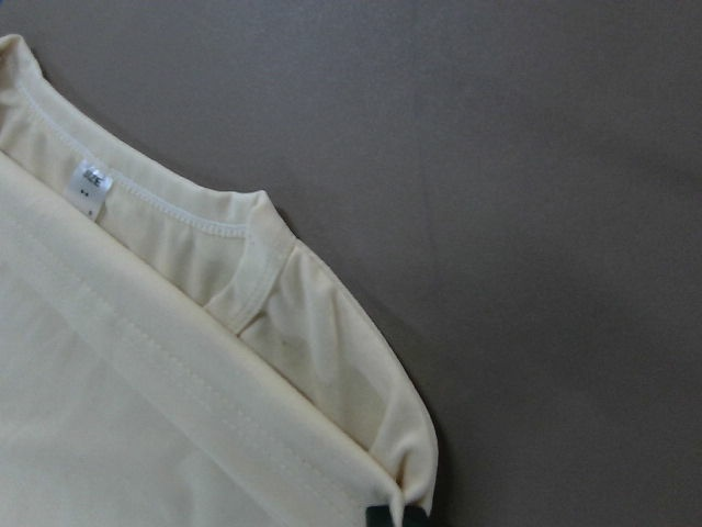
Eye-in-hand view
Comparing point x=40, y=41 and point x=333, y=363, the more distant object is point x=40, y=41.
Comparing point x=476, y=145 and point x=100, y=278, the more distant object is point x=100, y=278.
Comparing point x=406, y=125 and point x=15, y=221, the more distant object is point x=15, y=221.
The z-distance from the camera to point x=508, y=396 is 15 centimeters.
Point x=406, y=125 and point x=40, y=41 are 18 centimeters apart.
